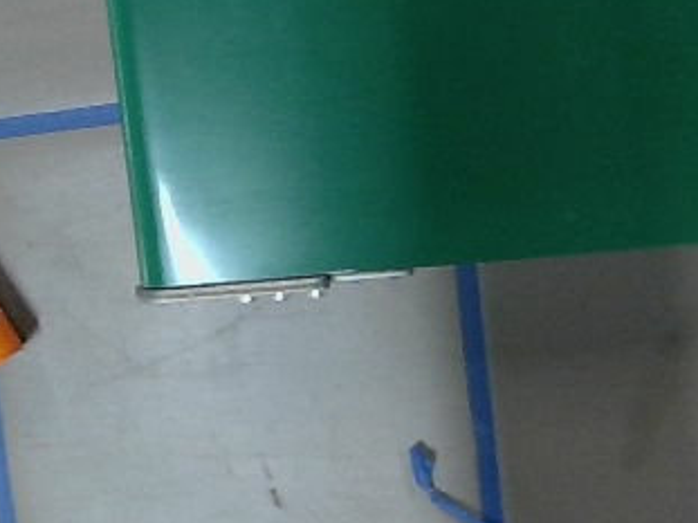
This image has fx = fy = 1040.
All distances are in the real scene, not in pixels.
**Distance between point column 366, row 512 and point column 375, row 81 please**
It's about 22 cm.

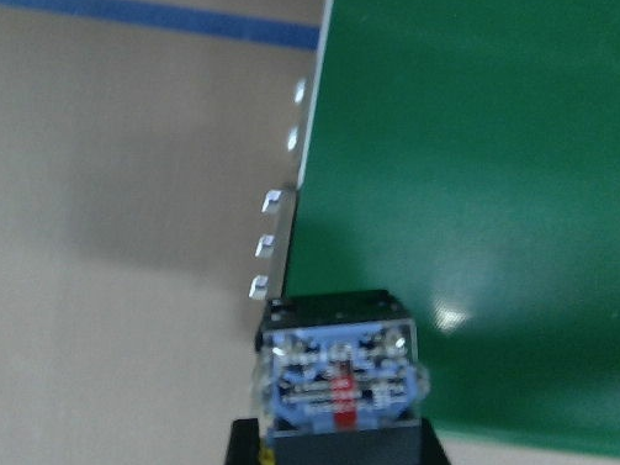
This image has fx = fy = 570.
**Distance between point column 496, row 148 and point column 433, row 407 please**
It's about 9 cm.

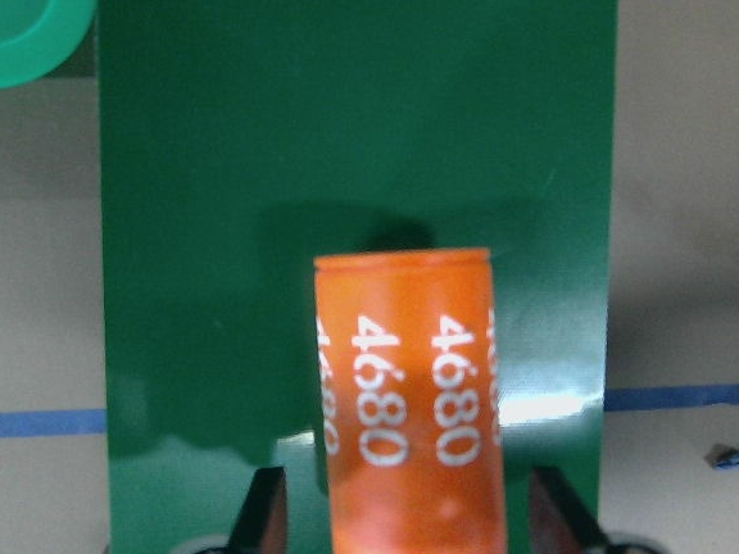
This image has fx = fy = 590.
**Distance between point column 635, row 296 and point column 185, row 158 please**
It's about 20 cm.

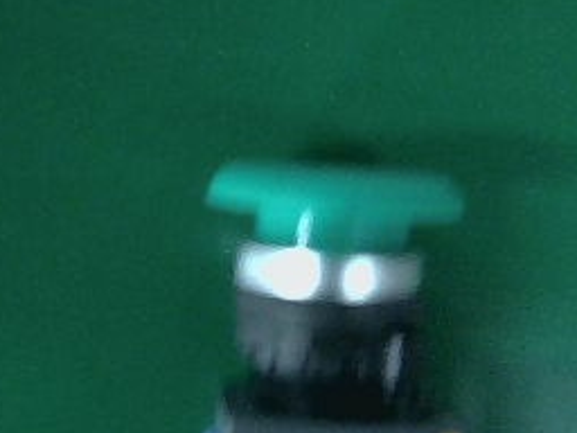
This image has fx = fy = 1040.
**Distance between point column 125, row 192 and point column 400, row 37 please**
It's about 5 cm.

